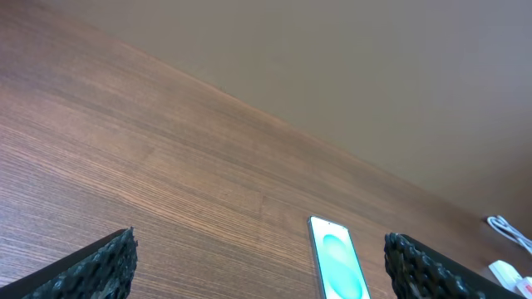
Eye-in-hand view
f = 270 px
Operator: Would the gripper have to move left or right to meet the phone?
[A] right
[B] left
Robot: [A] right
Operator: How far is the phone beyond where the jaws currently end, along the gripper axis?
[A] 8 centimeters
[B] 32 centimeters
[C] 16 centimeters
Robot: [C] 16 centimeters
